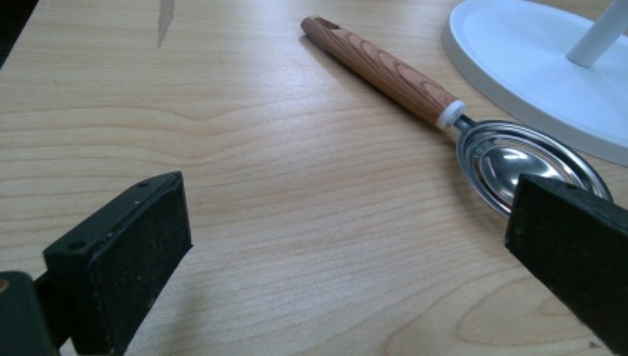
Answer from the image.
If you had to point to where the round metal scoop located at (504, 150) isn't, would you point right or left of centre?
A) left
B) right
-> A
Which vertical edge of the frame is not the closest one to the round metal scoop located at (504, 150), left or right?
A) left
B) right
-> A
